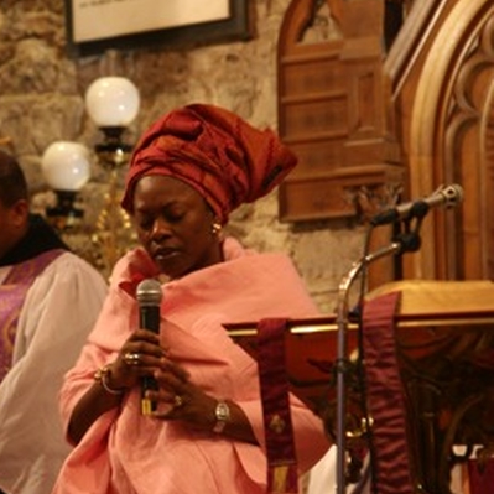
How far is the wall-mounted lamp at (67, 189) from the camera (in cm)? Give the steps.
Opposite edges: (62, 140), (62, 230)
True span across the view: about 38.4 cm
Span in pixels = 230 - 140 = 90 px
Focal length: about 1990 px
Depth = focal length * true span / span in pixels = 1990 * 38.4 / 90 = 849.1 cm
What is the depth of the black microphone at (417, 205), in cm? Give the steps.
Opposite edges: (370, 225), (462, 191)
True span across the view: about 14.5 cm
Span in pixels = sqrt((462 - 370)^2 + (225 - 191)^2) = 98 px
Depth = focal length * true span / span in pixels = 1990 * 14.5 / 98 = 294.4 cm
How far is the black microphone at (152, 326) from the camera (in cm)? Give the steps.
Opposite edges: (149, 279), (149, 415)
True span across the view: about 21.9 cm
Span in pixels = 415 - 279 = 136 px
Depth = focal length * true span / span in pixels = 1990 * 21.9 / 136 = 320.4 cm
